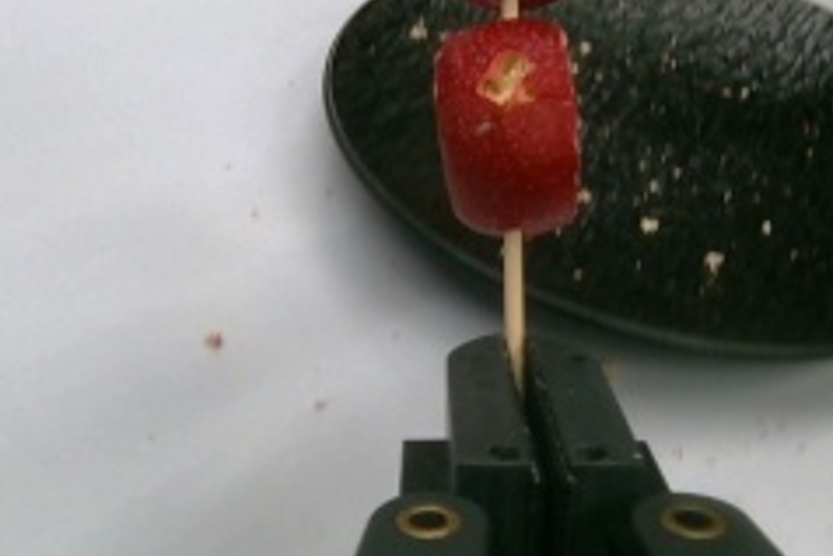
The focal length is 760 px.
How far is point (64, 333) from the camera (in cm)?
18.2
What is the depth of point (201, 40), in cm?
27.2
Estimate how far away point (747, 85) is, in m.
0.269
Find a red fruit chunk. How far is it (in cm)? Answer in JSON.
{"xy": [502, 92], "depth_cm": 8.6}
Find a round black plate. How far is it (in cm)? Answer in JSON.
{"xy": [796, 225], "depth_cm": 21.9}
